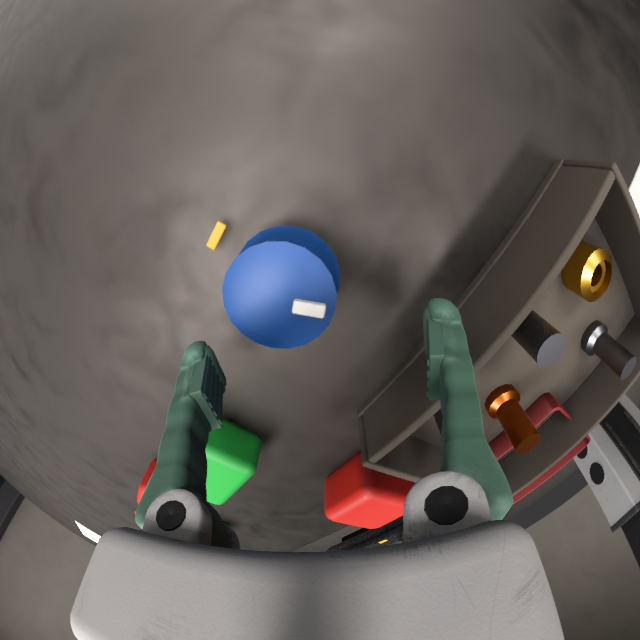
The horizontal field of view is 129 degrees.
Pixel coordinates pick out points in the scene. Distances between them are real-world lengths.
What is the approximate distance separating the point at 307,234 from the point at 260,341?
0.057m

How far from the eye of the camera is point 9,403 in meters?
0.251

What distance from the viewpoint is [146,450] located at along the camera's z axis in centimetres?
24.3

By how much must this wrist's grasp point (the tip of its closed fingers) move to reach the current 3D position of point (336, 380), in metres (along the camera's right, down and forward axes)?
(0.012, 0.028, 0.053)

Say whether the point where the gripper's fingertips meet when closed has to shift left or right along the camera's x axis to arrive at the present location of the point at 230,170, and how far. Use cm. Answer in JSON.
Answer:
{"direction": "left", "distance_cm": 4.5}

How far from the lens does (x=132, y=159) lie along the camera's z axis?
123 mm

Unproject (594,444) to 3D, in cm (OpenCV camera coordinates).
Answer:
(58.3, 26.4, 36.1)

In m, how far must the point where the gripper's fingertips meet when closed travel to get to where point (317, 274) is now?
0.036

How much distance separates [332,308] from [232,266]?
48mm

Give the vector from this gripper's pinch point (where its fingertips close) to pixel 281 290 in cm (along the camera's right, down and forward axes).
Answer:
(-1.5, -2.5, -1.6)

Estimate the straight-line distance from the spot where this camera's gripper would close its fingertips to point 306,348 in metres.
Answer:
0.043

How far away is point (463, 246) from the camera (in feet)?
0.474

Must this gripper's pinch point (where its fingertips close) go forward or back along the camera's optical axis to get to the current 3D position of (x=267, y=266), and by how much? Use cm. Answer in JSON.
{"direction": "back", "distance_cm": 2.0}

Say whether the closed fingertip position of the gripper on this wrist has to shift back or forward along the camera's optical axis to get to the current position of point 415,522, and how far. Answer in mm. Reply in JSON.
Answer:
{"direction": "back", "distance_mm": 91}

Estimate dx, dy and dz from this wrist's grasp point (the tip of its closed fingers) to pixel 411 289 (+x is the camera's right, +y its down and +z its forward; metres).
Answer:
(0.054, -0.030, 0.022)

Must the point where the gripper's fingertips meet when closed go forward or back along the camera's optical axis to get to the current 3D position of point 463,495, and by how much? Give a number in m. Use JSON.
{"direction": "back", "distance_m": 0.090}

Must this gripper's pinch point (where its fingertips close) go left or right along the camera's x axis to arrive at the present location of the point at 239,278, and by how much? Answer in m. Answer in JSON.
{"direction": "left", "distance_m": 0.033}

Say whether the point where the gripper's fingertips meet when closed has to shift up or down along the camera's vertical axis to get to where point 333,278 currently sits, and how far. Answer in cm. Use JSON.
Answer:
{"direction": "up", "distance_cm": 3.1}

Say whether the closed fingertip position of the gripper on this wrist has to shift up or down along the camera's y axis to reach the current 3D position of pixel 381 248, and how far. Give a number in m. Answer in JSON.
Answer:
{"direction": "up", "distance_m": 0.051}

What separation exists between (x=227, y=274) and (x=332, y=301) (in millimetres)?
48
